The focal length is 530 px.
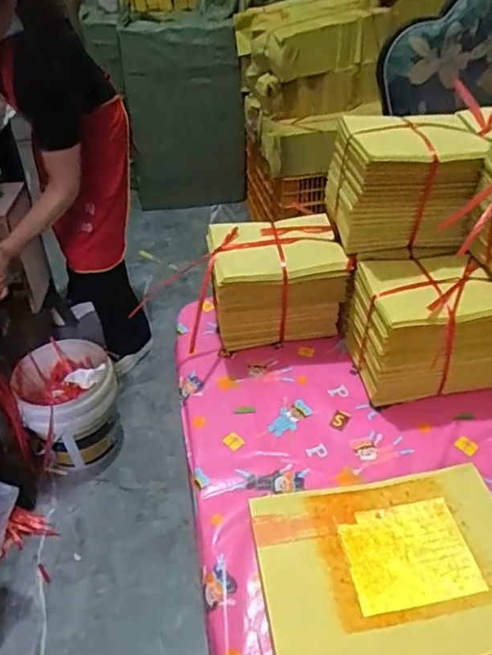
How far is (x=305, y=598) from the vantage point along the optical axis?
45.0 cm

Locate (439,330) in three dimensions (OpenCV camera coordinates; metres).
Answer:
(0.208, 0.003, 0.567)

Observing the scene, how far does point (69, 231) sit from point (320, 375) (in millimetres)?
1122

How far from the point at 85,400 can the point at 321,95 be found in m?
1.29

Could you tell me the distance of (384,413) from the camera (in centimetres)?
62.8

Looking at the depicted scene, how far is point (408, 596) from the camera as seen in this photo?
0.45m

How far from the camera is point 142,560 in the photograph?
1.28 metres

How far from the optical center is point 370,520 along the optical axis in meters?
0.50

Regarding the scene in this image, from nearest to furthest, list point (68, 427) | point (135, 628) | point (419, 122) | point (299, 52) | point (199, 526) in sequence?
1. point (199, 526)
2. point (419, 122)
3. point (135, 628)
4. point (68, 427)
5. point (299, 52)

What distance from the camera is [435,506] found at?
0.51m

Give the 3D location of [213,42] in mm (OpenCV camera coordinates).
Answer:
(-123, -1089, 1984)

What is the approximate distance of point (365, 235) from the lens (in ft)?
2.10

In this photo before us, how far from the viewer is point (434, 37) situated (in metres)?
1.11

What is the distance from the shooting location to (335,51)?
5.612 ft

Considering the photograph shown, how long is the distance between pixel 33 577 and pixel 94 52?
202.2 centimetres

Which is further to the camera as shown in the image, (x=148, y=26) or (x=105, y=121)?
(x=148, y=26)

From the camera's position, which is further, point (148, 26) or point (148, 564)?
point (148, 26)

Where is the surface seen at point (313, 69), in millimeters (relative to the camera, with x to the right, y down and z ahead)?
(227, -865, 1741)

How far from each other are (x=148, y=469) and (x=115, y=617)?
369mm

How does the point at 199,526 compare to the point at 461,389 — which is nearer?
the point at 199,526

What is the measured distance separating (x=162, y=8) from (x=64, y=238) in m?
1.24

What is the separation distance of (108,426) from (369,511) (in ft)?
3.46

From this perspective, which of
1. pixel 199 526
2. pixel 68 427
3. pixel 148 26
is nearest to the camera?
pixel 199 526
